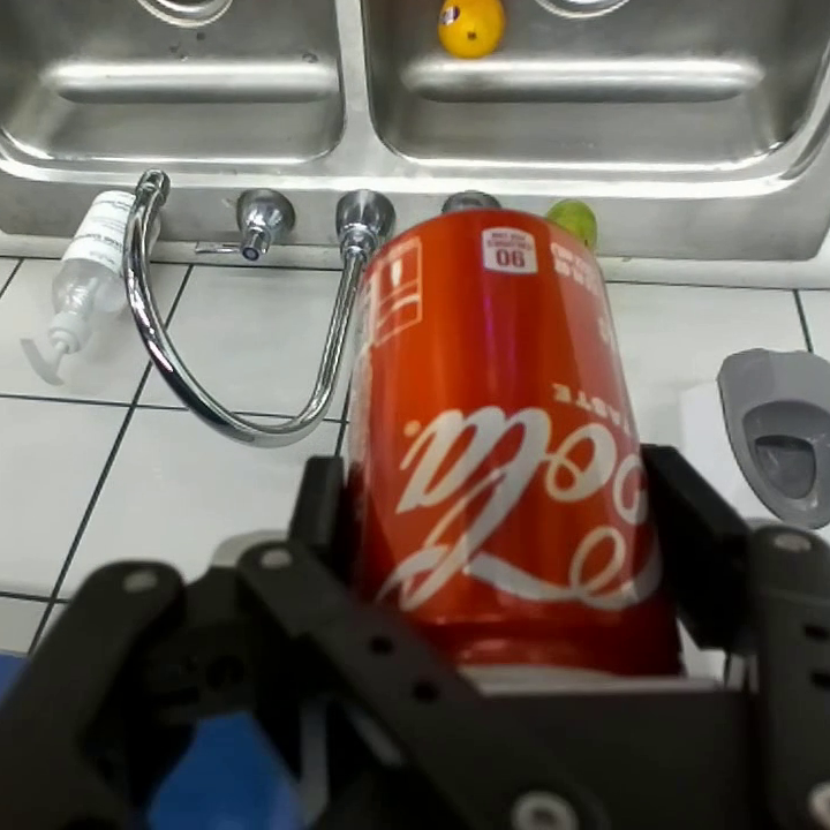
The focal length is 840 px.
the can near [500, 347] width, estimated: 5.1 centimeters
lens-to-can near [500, 347] distance: 14.8 centimeters
